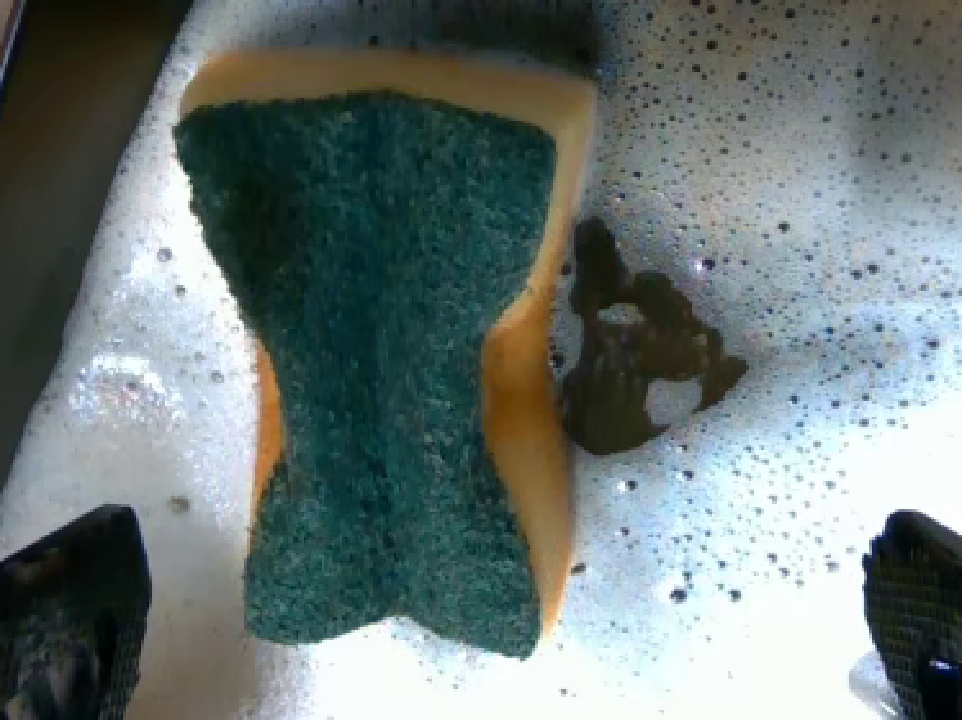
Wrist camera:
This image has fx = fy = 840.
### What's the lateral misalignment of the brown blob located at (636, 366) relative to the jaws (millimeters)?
Maybe 23 millimeters right.

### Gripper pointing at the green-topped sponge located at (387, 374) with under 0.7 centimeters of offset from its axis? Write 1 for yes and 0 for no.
0

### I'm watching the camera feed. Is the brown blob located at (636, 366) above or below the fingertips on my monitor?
The brown blob located at (636, 366) appears above the fingertips in the camera image.

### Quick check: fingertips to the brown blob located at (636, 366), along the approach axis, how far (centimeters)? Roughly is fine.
Approx. 5 centimeters.

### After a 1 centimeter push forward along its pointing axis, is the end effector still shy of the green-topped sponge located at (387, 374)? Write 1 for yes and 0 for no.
1

